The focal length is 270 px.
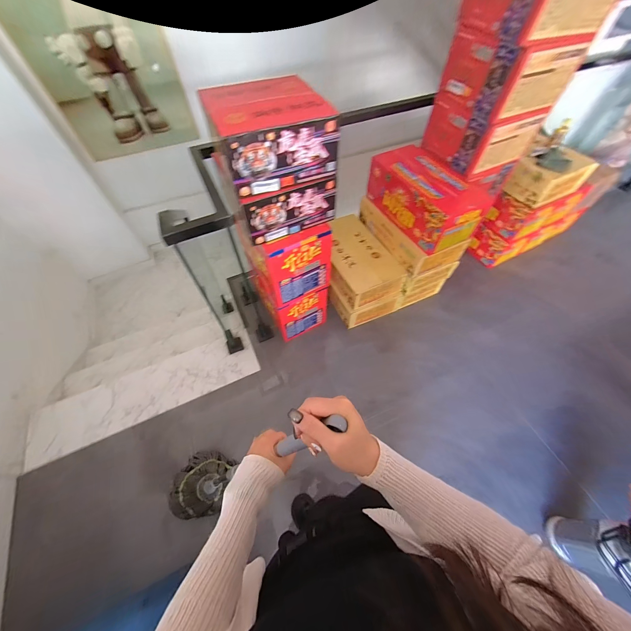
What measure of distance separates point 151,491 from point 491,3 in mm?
2715

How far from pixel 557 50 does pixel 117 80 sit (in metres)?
2.415

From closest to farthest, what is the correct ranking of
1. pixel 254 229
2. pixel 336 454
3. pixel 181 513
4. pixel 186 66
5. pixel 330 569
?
pixel 336 454
pixel 330 569
pixel 254 229
pixel 181 513
pixel 186 66

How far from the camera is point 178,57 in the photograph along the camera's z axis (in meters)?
1.818

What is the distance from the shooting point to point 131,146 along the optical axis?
2.076 m

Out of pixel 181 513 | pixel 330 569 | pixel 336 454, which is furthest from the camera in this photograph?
pixel 181 513

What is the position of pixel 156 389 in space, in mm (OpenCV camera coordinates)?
(-905, 421, 1511)

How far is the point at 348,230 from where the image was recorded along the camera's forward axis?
5.588 ft

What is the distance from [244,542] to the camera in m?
0.368

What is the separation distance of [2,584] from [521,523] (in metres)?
2.160

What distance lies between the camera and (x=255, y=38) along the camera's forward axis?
197.0 cm

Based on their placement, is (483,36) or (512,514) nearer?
(483,36)

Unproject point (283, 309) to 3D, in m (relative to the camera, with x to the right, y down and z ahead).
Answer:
(-0.163, -0.031, 1.356)

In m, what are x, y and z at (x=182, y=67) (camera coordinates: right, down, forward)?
(-0.928, -1.735, 1.856)

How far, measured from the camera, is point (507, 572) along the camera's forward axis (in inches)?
10.35

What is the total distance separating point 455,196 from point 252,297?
1222mm

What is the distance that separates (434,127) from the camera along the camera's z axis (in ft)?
4.420

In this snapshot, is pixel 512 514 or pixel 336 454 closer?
pixel 336 454

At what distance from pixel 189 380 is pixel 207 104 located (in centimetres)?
129.5

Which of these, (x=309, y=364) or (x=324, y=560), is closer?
(x=324, y=560)

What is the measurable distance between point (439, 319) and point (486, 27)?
1.277 meters

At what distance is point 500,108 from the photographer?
108.7 cm

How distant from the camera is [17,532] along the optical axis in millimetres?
1142
